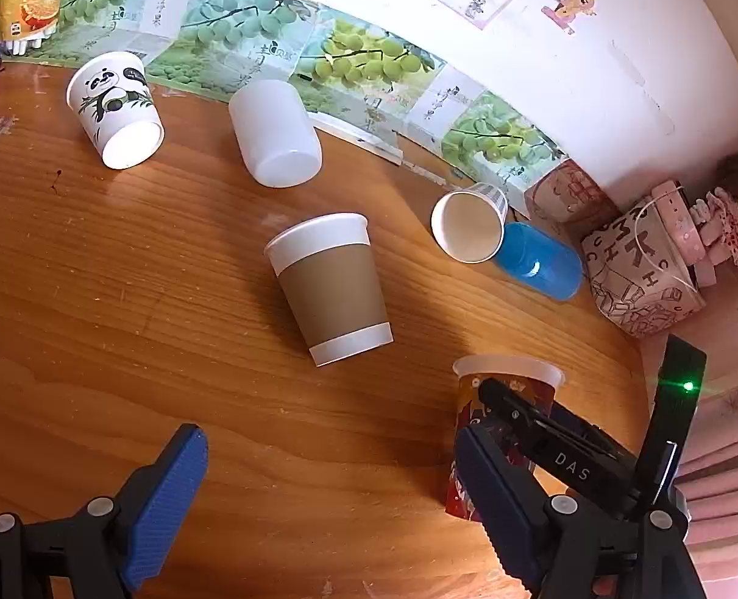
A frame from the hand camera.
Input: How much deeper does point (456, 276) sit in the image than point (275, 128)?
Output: Point (456, 276) is farther by 10.0 cm.
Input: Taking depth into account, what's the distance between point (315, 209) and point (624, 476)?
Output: Around 29.6 cm, point to point.
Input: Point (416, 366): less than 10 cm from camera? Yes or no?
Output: No.
